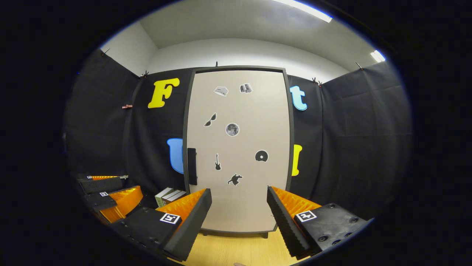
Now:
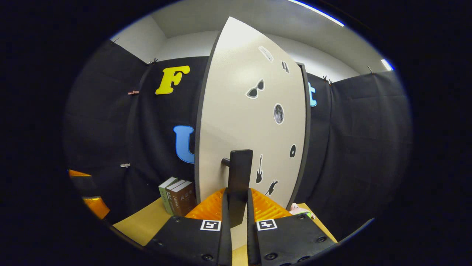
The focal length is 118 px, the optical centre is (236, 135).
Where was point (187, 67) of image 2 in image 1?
[177, 79]
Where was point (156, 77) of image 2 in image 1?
[148, 90]
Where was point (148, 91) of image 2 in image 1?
[141, 104]
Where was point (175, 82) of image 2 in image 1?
[166, 96]
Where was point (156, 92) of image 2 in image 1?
[148, 106]
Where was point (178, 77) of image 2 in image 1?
[169, 90]
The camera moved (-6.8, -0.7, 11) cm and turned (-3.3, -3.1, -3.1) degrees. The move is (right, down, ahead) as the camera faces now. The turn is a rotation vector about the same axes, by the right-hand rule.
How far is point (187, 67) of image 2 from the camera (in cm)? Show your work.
Same point in image 1: (177, 79)
Lens distortion: too large to triangulate
Depth ≈ 72.9 cm
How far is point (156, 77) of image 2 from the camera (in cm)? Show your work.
Same point in image 1: (148, 90)
Lens distortion: too large to triangulate
Depth ≈ 69.8 cm
